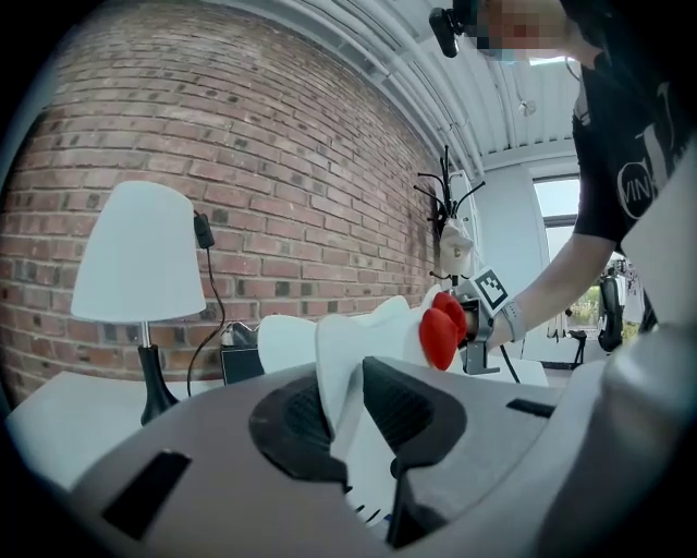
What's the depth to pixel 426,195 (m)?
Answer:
1.200 m
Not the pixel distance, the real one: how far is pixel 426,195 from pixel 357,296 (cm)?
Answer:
110.5 cm
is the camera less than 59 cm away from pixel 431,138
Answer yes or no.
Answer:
no
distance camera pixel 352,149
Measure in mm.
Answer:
646 mm
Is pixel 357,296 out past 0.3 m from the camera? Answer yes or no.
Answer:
yes
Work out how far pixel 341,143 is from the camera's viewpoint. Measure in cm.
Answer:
60.4 cm
